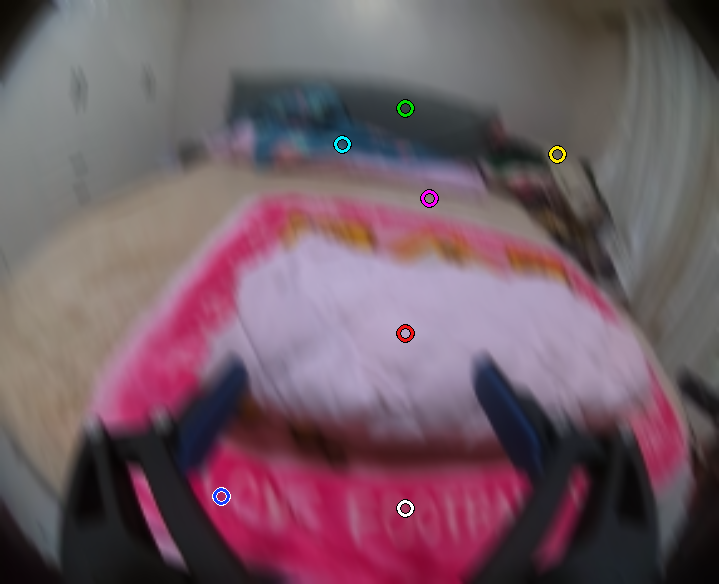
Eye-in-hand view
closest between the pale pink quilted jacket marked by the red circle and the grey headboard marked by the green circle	pale pink quilted jacket
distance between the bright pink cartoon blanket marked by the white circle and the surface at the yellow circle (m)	2.313
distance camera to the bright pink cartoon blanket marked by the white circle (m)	0.195
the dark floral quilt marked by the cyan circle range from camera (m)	1.298
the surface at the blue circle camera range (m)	0.171
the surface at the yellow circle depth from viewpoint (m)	1.531
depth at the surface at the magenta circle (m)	1.160
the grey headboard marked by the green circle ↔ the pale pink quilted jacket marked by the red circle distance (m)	2.101
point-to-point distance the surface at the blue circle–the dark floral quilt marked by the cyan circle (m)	1.453
